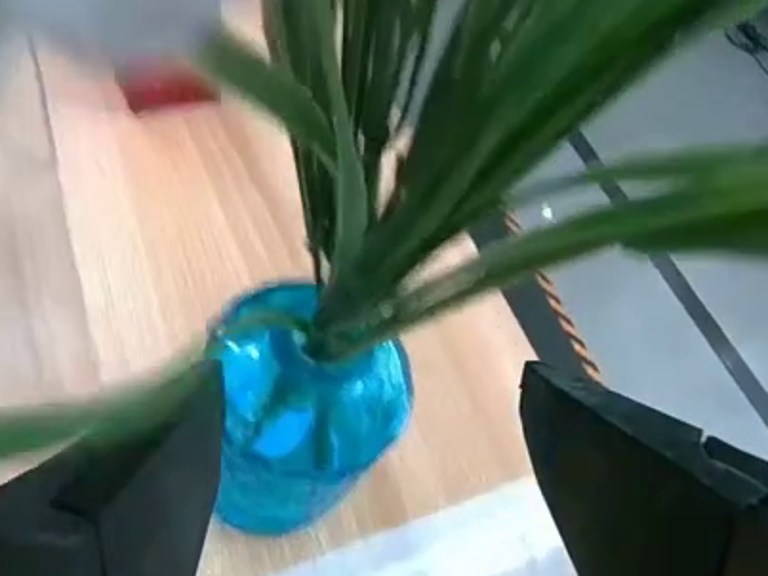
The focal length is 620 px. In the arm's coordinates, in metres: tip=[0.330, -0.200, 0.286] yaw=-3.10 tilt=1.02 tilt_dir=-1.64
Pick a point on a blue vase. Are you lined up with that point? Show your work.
Blue vase: at (311, 407)
Where the gripper would land if lowered straight down: (281, 564)
Offset right in the image: about -0.002 m
Offset up in the image: about 0.024 m
Image right, in the arm's axes = (cos(yaw), sin(yaw)) = (cos(-3.10), sin(-3.10)) = (-0.999, -0.042)
Image up, in the arm's axes = (-sin(yaw), cos(yaw)) = (0.042, -0.999)
Move = offset right * image right + offset up * image up = -0.002 * (-0.999, -0.042) + 0.024 * (0.042, -0.999) = (0.003, -0.024) m
Goal = tip + move = (0.330, -0.200) + (0.003, -0.024) = (0.333, -0.224) m
Length of the move = sqrt(0.003^2 + (-0.024)^2) = 0.024 m
Lined up (within 0.02 m)? 0.024 >= 0.02, so no
